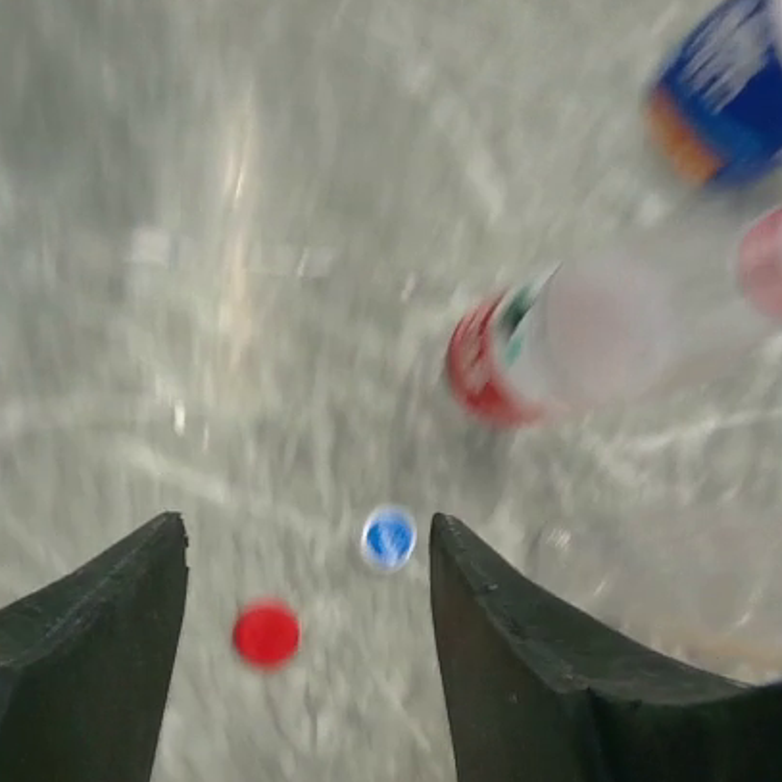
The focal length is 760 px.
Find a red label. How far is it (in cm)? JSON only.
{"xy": [477, 385], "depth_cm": 34.0}
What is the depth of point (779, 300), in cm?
20.8
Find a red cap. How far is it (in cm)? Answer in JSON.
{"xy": [268, 627], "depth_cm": 36.5}
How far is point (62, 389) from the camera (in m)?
0.356
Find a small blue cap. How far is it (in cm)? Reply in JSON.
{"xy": [387, 540], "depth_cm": 39.1}
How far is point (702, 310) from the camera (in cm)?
22.7
